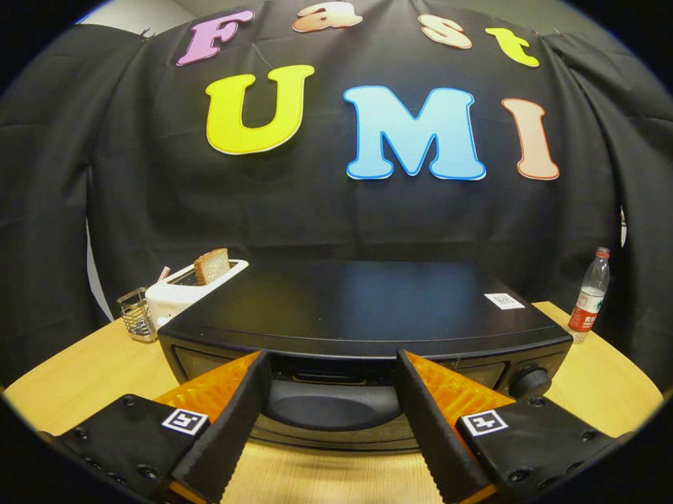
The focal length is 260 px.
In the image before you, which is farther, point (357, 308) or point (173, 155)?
point (173, 155)

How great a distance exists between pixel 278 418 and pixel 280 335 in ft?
0.220

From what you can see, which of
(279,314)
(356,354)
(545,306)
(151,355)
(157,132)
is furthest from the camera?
(157,132)

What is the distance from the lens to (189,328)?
16.7cm

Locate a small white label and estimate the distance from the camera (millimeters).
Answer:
(504, 301), 207 millimeters

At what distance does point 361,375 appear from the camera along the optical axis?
144 mm

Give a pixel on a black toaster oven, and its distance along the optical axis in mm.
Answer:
[365, 335], 167 mm

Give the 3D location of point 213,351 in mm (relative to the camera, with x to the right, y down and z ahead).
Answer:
(-84, 77, 153)

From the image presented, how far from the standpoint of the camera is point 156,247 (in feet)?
2.221

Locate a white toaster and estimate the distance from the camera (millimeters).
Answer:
(184, 290), 326 millimeters

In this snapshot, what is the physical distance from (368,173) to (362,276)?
392 mm

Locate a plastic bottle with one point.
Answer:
(589, 294)

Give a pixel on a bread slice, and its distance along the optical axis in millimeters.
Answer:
(211, 266), 407 millimeters

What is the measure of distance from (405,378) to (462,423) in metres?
0.056

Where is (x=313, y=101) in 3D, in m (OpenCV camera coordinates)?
(-0.060, -0.450, 0.579)

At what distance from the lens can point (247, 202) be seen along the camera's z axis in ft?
2.082

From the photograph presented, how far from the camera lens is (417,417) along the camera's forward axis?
8.8 cm

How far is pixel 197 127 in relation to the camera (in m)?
0.609

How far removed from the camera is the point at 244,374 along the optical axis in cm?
10.9

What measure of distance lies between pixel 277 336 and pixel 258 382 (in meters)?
0.054

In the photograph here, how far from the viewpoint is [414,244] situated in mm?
615

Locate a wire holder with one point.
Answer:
(137, 314)
